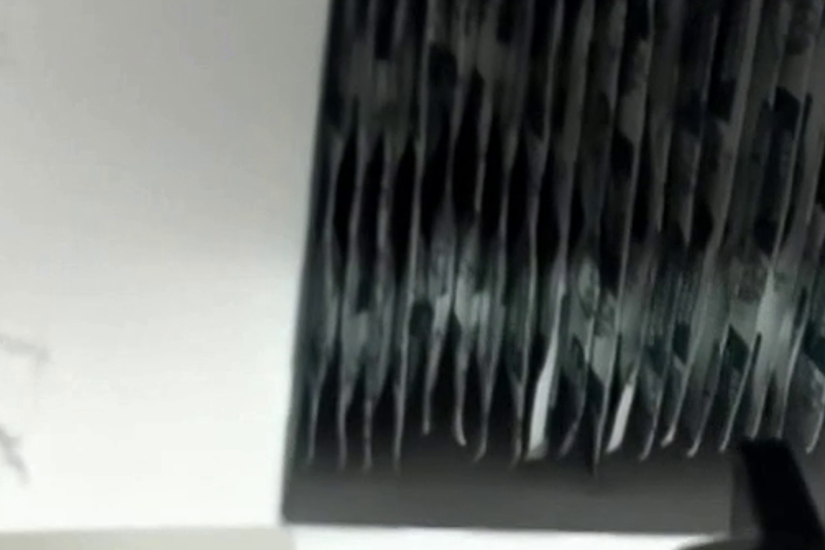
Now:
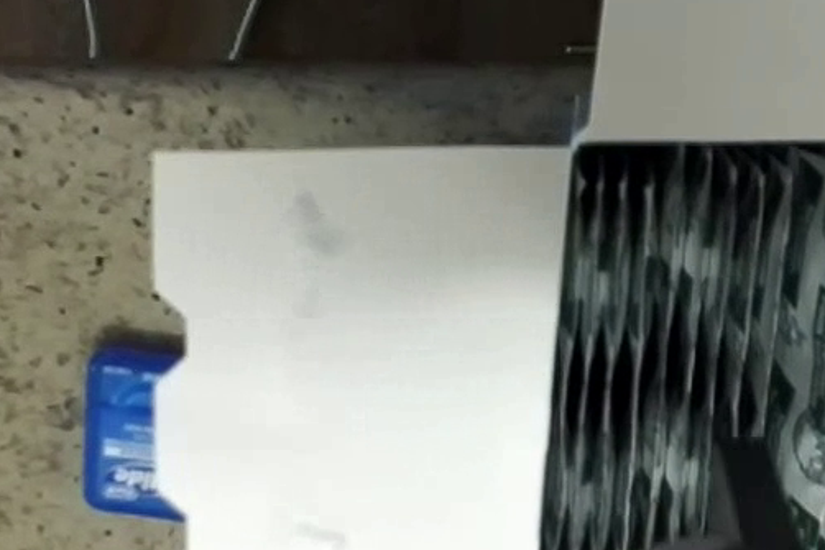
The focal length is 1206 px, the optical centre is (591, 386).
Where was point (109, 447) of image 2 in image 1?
out of view
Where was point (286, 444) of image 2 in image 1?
out of view
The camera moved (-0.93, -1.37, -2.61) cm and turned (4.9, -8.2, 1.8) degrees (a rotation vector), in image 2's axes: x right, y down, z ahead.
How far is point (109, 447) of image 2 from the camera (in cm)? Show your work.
Same point in image 1: out of view, so can't triangulate
Estimated depth ≈ 35.1 cm
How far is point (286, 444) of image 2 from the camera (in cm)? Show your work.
Same point in image 1: out of view, so can't triangulate
Estimated depth ≈ 19.5 cm
